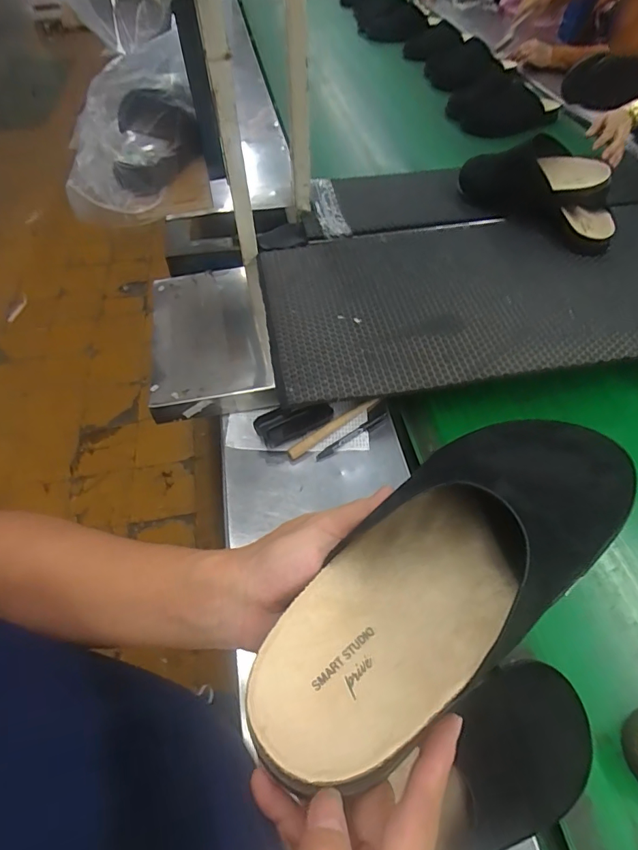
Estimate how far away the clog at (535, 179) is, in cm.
87.0
